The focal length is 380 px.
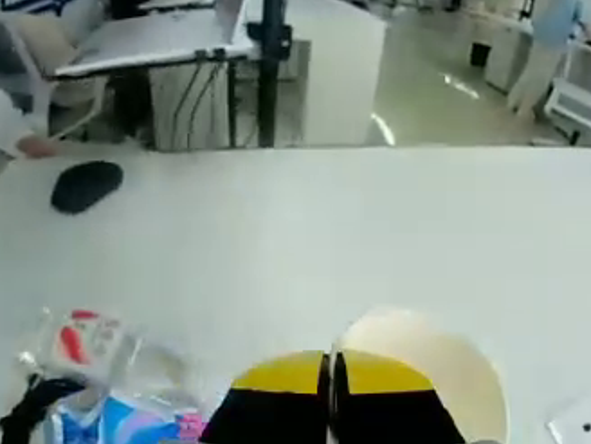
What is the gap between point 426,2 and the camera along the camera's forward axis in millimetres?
4274

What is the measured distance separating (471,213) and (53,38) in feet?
4.90

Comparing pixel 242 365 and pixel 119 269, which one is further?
pixel 119 269

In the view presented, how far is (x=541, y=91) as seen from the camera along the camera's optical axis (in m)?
2.70

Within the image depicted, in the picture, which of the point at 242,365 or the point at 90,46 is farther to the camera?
the point at 90,46

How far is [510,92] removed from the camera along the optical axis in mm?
3075

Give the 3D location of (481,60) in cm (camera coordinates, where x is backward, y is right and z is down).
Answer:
(-403.6, 232.0, -198.1)

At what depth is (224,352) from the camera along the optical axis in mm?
284

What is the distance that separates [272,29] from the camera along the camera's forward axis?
55.1cm

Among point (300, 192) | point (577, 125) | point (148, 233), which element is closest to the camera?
point (148, 233)

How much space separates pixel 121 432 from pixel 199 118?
5.899 feet

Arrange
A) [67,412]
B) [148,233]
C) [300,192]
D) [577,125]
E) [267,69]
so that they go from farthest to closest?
[577,125] → [267,69] → [300,192] → [148,233] → [67,412]

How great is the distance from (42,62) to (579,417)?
5.460 ft

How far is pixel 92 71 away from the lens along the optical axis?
0.40 m

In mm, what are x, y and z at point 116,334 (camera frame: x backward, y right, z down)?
(-223, -118, 76)

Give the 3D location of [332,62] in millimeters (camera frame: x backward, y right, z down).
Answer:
(-1773, 178, -791)

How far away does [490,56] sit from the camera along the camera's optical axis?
11.915 feet

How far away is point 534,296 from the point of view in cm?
33.7

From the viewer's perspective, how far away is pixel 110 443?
165mm

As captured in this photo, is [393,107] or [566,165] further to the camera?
[393,107]

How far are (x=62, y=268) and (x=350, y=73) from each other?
1.77 metres

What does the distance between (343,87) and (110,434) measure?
6.287 ft

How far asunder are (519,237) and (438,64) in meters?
4.38
